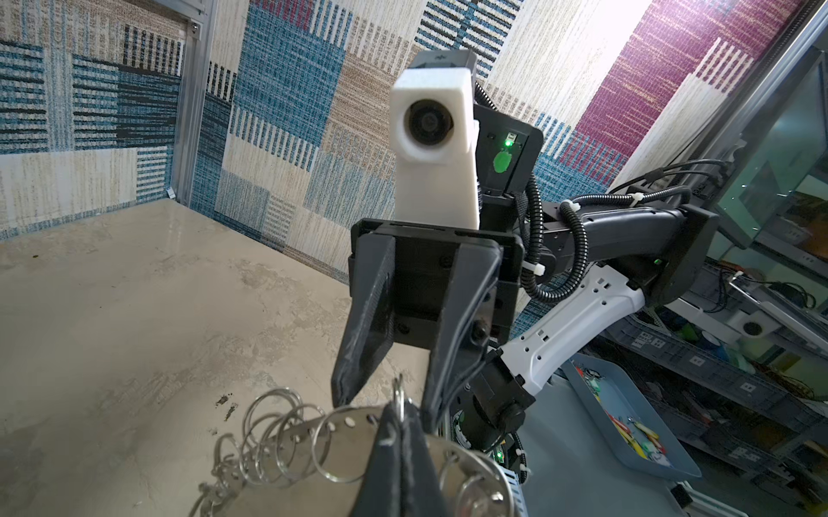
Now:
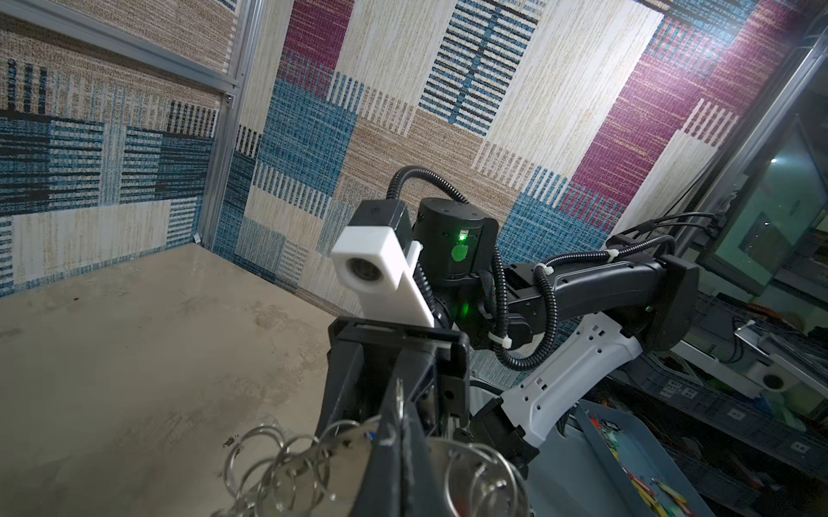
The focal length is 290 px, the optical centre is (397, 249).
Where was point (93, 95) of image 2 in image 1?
[23, 10]
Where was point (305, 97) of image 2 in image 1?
[285, 28]
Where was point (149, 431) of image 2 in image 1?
[134, 392]
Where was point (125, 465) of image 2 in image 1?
[109, 427]
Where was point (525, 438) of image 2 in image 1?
[525, 387]
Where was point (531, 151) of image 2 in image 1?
[536, 96]
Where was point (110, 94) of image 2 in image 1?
[45, 10]
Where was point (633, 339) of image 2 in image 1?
[639, 291]
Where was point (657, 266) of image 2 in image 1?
[678, 214]
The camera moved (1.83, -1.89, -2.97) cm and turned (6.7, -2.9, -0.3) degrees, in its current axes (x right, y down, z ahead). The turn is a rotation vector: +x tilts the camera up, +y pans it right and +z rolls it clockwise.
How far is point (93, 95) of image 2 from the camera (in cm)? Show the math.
Match in image 1: (23, 10)
Lens distortion: small, but non-square pixels can throw off triangulation
Estimated depth ≈ 46.1 cm
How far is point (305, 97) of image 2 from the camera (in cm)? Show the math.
Match in image 1: (285, 28)
Lens distortion: small, but non-square pixels can throw off triangulation
Estimated depth ≈ 67.5 cm
